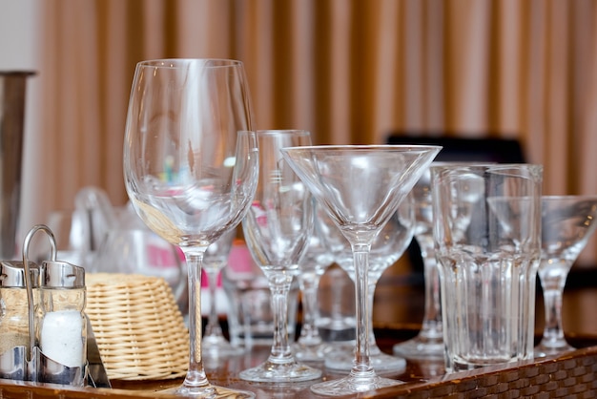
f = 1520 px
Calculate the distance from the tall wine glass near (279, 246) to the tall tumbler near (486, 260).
approx. 15.7 cm

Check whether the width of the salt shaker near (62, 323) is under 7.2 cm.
yes

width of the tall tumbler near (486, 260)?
approx. 7.7 cm

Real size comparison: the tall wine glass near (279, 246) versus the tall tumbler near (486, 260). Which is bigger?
the tall wine glass

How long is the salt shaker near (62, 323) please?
approx. 8.4 cm

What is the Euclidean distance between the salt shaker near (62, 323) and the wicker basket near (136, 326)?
approx. 12.0 cm

